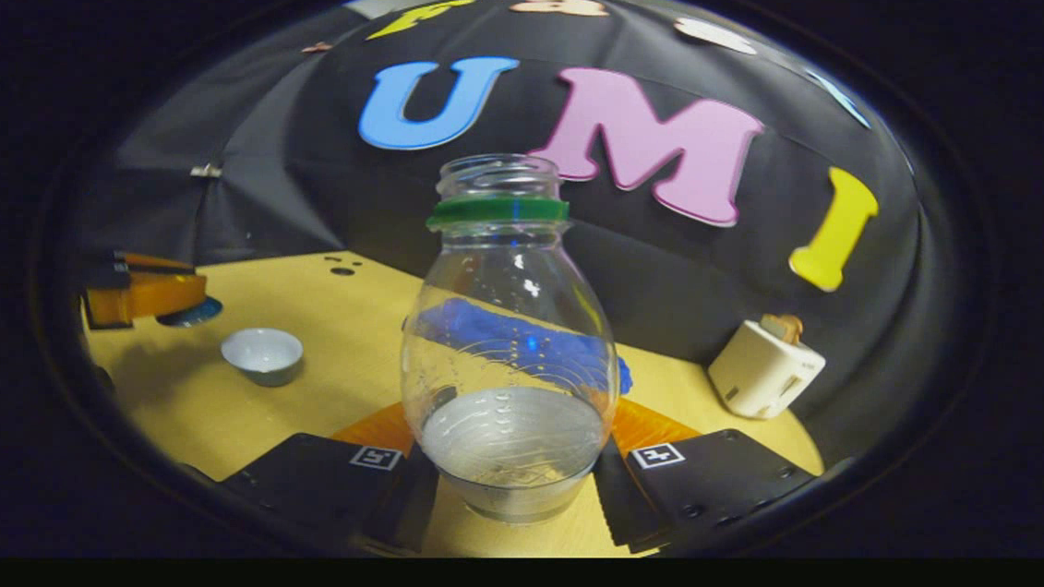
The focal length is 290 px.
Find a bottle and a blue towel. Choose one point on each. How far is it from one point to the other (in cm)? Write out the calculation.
Bottle: at (508, 355), depth ≈ 7.0 cm
Blue towel: at (553, 355), depth ≈ 7.2 cm
Gap across the image ≈ 1.1 cm
Depth gap = 7.2 − 7.0 = 0.2 cm
Total distance = √(gap across the image² + depth gap²) = √(1.1² + 0.2²) = 1.1 cm
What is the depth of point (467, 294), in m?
0.073
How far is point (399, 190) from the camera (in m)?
0.531
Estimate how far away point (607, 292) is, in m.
0.546
